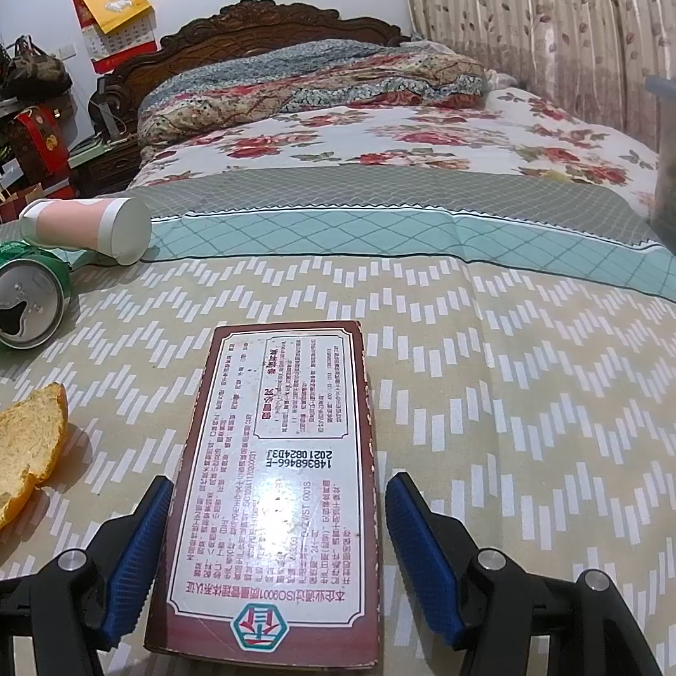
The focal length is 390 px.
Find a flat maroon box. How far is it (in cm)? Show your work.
Location: (281, 471)
Endpoints: (174, 493), (376, 495)
Size in pixels = √((376 − 174)² + (495 − 493)²) = 202 px
Actual size ≈ 5.8 cm
Depth = focal length × actual size / size in pixels = 390 × 5.8 / 202 = 11.2 cm
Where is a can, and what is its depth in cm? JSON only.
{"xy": [18, 303], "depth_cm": 19.5}
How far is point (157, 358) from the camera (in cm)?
19.1
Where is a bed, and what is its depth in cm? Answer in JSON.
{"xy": [408, 129], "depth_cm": 78.6}
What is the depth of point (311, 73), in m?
1.355
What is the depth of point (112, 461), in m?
0.151
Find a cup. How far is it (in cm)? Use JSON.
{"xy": [91, 227], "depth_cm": 23.1}
